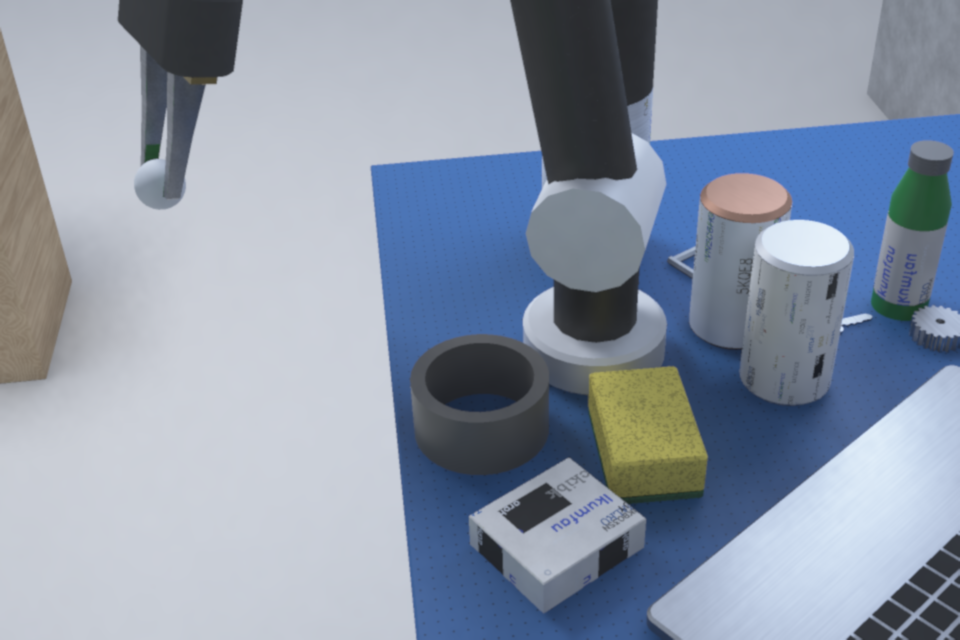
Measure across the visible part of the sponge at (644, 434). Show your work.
Actual span ≈ 6.9 cm
Endpoints: (595, 439), (698, 430)
Span in the image = √((698 − 595)² + (439 − 430)²) = 103 px
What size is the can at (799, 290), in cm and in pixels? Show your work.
Actual span ≈ 13.3 cm
Endpoints: (785, 405), (808, 221)
Span in the image = √((808 − 785)² + (405 − 221)²) = 185 px
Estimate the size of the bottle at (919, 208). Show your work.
Actual span ≈ 14.4 cm
Endpoints: (897, 319), (933, 141)
Span in the image = √((933 − 897)² + (319 − 141)²) = 182 px
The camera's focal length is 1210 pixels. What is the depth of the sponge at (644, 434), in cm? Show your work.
Depth = focal length × actual span ÷ span in the image = 1210 × 6.9 ÷ 103 = 81.1 cm
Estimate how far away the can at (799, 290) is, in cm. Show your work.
Depth = focal length × actual span ÷ span in the image = 1210 × 13.3 ÷ 185 = 87.0 cm
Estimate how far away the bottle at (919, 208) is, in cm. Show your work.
Depth = focal length × actual span ÷ span in the image = 1210 × 14.4 ÷ 182 = 95.7 cm
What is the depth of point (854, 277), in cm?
100.4
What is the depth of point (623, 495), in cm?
79.7
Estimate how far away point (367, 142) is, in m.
3.011
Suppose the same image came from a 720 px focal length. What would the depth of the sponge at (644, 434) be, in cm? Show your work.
Depth = focal length × actual span ÷ span in the image = 720 × 6.9 ÷ 103 = 48.2 cm
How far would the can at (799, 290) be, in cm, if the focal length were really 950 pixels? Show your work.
Depth = focal length × actual span ÷ span in the image = 950 × 13.3 ÷ 185 = 68.3 cm
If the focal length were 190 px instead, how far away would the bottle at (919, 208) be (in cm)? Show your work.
Depth = focal length × actual span ÷ span in the image = 190 × 14.4 ÷ 182 = 15.0 cm
